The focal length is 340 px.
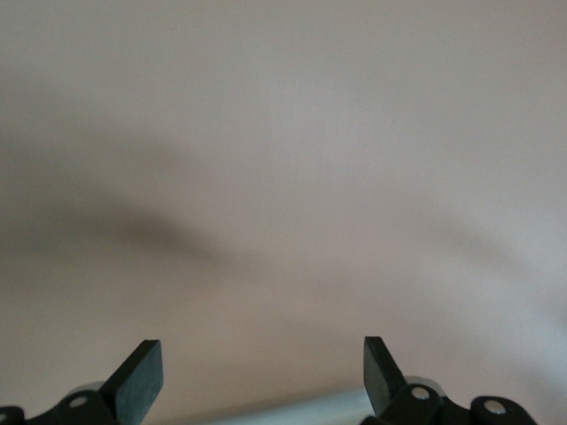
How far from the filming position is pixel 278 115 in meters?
0.28

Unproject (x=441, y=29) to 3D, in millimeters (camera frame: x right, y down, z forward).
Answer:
(135, -163, 296)

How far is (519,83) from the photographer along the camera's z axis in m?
0.33

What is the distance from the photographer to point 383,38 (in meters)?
0.29

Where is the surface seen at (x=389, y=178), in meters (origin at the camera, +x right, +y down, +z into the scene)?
(0.097, -0.036, 0.322)

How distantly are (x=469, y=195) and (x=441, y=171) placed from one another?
0.149 ft

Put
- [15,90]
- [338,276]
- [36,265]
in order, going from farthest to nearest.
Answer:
1. [338,276]
2. [36,265]
3. [15,90]

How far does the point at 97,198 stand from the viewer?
263 millimetres

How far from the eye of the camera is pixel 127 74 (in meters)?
0.25

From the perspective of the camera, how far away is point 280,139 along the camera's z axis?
0.29 metres

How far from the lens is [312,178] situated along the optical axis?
0.995 feet

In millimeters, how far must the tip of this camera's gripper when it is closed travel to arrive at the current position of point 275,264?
152

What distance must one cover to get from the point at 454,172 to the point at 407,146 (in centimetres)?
6.0

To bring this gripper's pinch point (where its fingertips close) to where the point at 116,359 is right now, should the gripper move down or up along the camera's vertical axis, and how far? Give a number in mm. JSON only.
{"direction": "down", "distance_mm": 65}

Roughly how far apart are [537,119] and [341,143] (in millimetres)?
213

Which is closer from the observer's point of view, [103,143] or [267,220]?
[103,143]

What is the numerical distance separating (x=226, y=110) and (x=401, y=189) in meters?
0.18

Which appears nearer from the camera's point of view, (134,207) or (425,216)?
(134,207)

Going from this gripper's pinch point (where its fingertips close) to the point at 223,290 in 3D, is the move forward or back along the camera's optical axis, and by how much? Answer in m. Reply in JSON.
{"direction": "forward", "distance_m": 0.145}

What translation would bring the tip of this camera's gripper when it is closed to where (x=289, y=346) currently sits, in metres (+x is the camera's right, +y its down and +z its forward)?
(0.013, 0.068, 0.178)

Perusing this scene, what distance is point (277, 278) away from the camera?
0.32 metres

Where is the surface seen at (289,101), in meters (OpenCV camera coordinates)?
(0.002, -0.094, 0.281)

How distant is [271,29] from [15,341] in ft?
1.05

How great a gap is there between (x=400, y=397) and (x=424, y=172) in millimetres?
265

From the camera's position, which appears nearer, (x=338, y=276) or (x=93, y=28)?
(x=93, y=28)

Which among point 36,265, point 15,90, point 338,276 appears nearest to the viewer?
point 15,90

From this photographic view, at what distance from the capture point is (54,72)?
23.5cm
